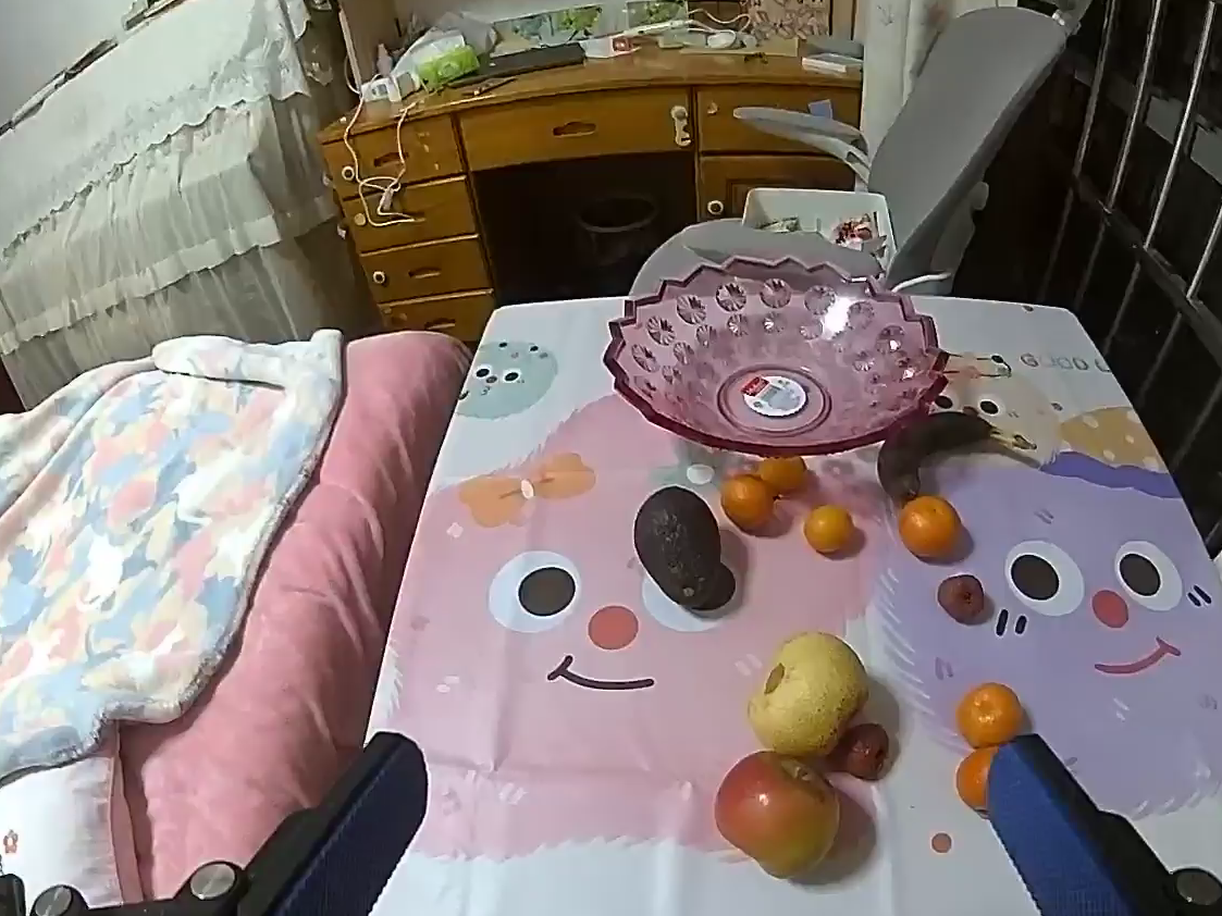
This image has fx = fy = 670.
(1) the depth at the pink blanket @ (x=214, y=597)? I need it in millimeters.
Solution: 616 millimeters
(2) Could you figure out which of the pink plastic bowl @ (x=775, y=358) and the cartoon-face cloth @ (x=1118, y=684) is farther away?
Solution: The pink plastic bowl
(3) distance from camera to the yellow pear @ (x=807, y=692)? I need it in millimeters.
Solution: 350 millimeters
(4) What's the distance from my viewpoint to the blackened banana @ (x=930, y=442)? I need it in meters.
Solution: 0.512 meters
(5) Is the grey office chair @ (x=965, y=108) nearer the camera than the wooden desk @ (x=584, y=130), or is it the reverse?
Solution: The grey office chair
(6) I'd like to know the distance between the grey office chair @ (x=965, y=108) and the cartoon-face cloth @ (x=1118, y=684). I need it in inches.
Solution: 28.2 inches
